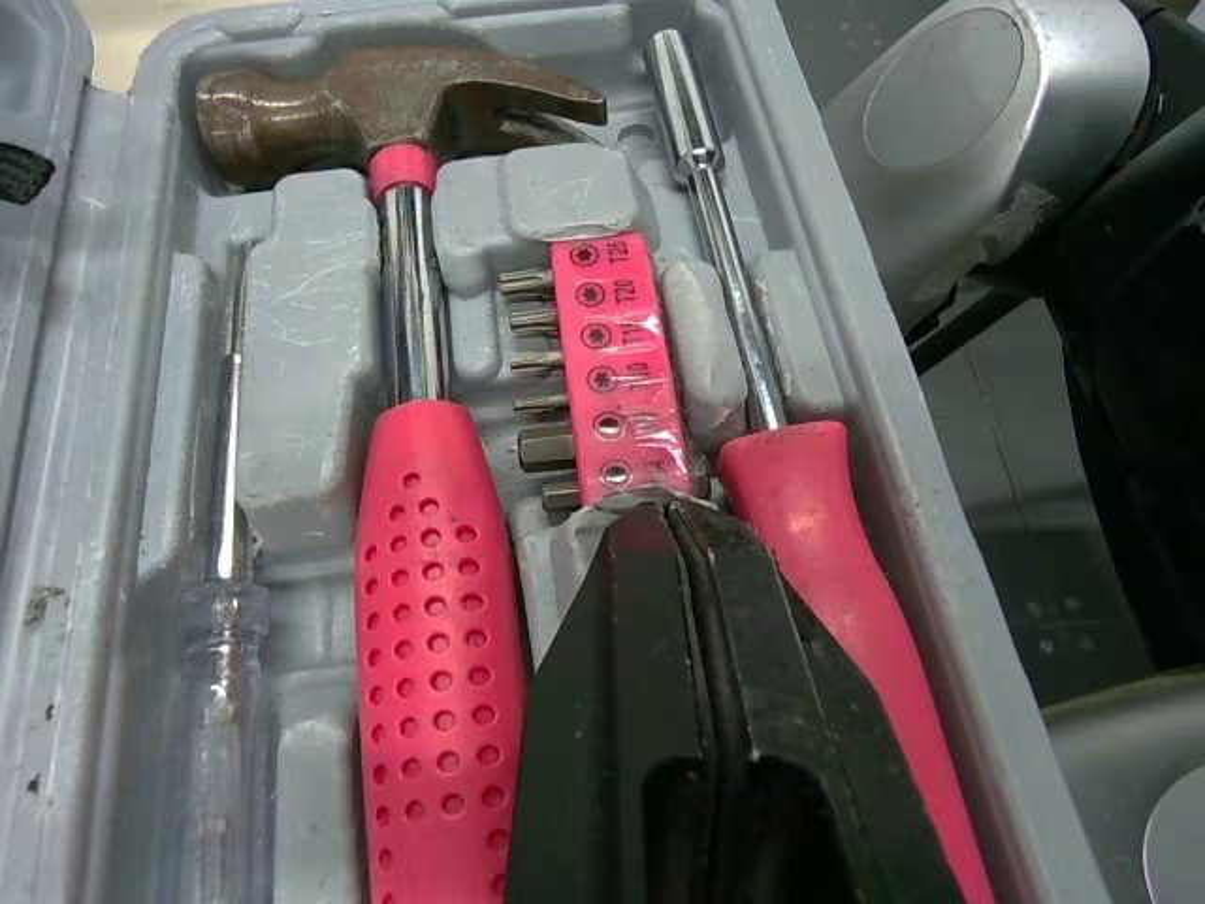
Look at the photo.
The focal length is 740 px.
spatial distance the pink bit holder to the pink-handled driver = 1.6 in.
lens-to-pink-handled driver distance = 3.6 in.
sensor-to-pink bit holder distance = 4.2 in.
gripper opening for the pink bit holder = 0.6 in.
